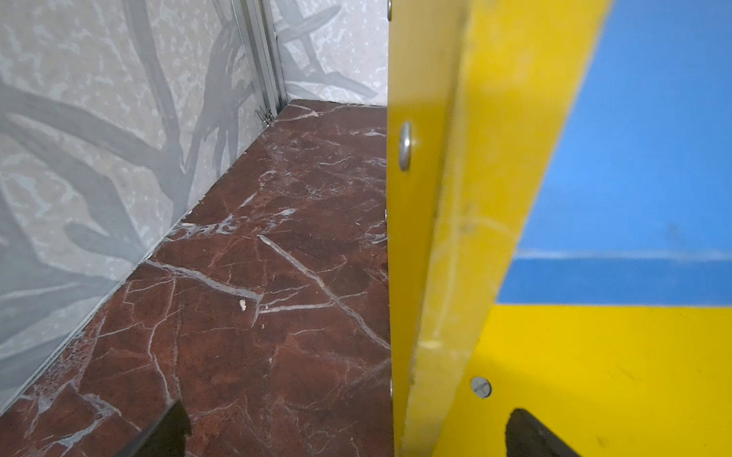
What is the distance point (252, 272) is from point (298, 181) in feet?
0.349

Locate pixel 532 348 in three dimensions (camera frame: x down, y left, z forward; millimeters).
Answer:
(59, -87, 176)

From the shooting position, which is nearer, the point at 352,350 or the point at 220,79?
the point at 352,350

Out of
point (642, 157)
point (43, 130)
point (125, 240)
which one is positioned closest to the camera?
point (642, 157)

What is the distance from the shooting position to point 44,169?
0.226m

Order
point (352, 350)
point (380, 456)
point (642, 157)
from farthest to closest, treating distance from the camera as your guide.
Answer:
point (352, 350), point (380, 456), point (642, 157)

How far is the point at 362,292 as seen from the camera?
0.720 ft

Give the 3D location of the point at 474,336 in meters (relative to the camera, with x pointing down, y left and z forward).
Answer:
(0.019, -0.021, 0.064)

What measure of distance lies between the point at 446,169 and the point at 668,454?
0.183 meters

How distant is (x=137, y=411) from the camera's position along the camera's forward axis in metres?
0.170

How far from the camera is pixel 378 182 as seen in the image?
0.304 metres

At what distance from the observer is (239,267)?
0.239m

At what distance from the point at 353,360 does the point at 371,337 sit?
0.69 inches

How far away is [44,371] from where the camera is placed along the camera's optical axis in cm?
18.7

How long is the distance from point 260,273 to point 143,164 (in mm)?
176

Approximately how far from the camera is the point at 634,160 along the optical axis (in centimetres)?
6.5

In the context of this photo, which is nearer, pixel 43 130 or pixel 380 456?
pixel 380 456

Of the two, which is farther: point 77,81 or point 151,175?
point 151,175

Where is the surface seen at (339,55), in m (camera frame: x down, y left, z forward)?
(-0.207, 0.036, 0.428)

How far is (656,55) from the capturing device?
9.1 centimetres

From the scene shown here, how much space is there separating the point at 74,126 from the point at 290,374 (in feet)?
0.802

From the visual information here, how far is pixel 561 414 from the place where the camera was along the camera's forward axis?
0.155m
